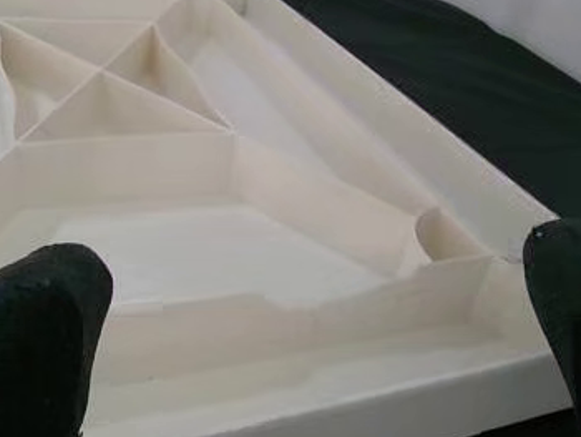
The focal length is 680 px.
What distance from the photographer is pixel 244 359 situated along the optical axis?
0.260 meters

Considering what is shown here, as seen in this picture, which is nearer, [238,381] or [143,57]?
[238,381]

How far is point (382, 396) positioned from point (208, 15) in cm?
45.3

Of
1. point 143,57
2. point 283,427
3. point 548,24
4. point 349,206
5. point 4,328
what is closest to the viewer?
point 4,328

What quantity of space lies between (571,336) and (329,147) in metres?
0.316

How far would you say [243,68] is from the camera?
20.46 inches

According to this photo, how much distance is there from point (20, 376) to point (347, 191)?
0.262 metres

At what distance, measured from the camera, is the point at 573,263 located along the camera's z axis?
3.56 inches

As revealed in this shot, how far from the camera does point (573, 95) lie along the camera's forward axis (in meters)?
0.633

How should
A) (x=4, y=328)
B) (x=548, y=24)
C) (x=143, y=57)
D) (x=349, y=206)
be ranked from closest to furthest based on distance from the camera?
(x=4, y=328), (x=349, y=206), (x=143, y=57), (x=548, y=24)

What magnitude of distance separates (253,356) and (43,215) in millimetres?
135

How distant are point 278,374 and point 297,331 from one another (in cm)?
1.9

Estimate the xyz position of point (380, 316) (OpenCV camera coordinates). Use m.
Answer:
(0.037, 0.040, 0.282)

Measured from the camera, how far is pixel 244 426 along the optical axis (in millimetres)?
199

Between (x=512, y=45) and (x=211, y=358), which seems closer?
(x=211, y=358)

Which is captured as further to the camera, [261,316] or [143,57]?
[143,57]

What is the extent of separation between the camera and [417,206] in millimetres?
329

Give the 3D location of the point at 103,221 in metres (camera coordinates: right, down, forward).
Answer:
(-0.093, 0.001, 0.332)

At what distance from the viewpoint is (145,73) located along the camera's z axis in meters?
0.461

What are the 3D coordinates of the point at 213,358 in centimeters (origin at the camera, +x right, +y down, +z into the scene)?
(-2.9, 5.1, 25.3)

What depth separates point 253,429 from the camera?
20.2 centimetres

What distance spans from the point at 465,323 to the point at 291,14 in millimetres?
362

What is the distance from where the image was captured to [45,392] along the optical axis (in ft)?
0.255
